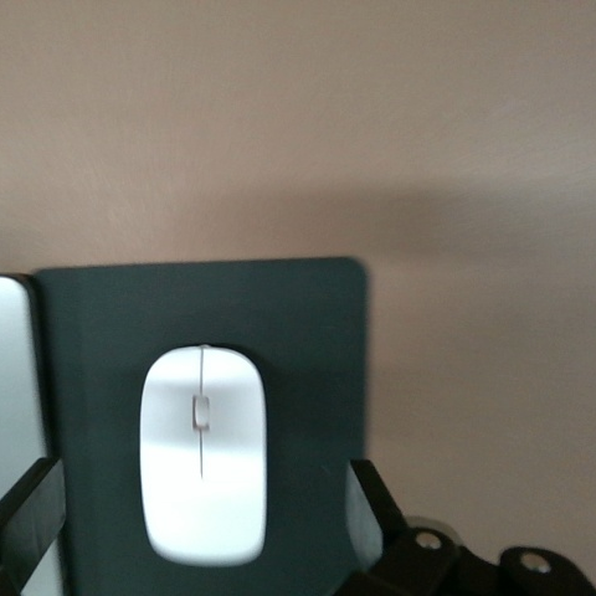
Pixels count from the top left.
> Before I pick it up, is the white mouse at <201, 409> wider than 3 cm? Reply YES or NO.
YES
